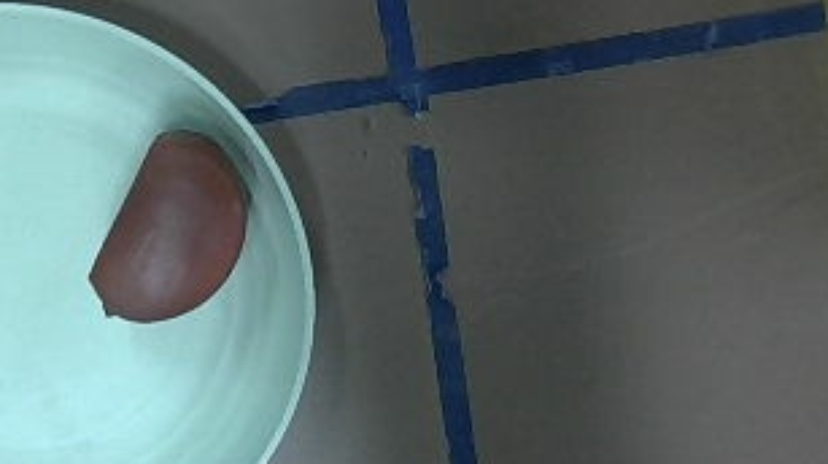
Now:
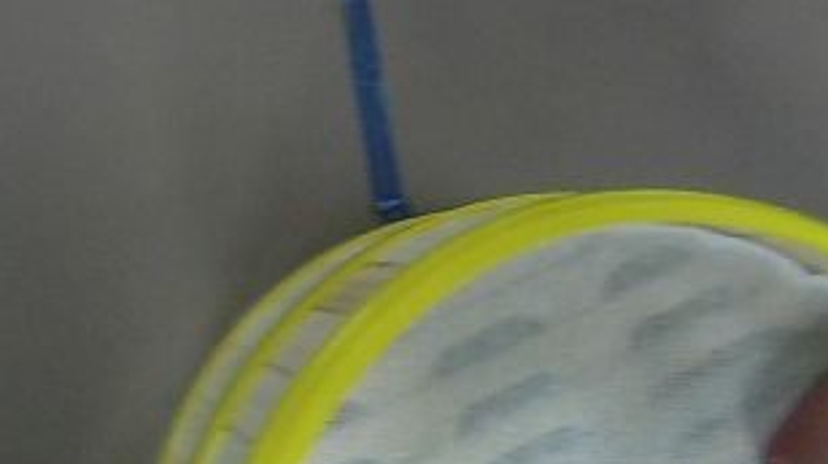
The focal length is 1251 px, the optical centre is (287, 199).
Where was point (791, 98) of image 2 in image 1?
out of view
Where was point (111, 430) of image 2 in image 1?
out of view
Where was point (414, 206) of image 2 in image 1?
out of view
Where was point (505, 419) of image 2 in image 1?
out of view
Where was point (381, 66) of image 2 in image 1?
out of view
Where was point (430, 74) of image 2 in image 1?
out of view
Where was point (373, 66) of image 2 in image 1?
out of view
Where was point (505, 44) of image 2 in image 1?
out of view
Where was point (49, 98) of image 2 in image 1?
out of view
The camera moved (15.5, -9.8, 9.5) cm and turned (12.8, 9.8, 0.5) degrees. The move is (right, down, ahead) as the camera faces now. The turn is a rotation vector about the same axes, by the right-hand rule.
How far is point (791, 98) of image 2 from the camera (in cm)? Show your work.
Same point in image 1: out of view, so can't triangulate
Estimated depth: about 42.0 cm
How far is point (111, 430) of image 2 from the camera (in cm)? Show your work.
Same point in image 1: out of view, so can't triangulate
Estimated depth: about 36.9 cm
